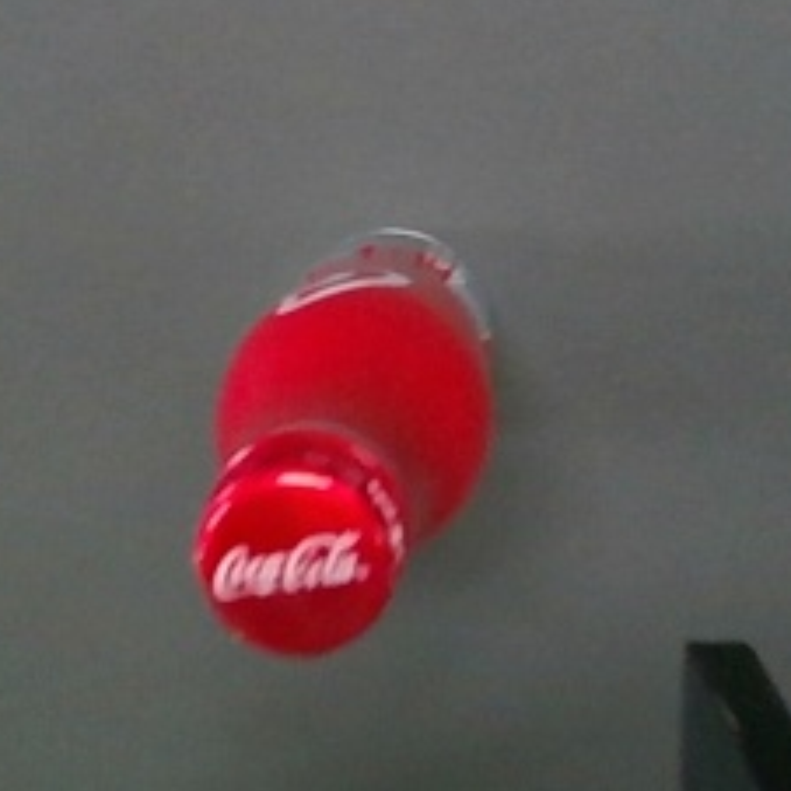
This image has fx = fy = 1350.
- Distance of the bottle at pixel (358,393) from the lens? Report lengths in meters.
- Estimated at 0.223 m.
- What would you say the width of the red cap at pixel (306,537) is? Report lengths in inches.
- I'd put it at 1.1 in.
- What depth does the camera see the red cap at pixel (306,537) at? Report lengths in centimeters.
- Close to 17.7 cm.
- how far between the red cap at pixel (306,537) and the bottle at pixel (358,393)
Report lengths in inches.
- Approximately 1.9 in.
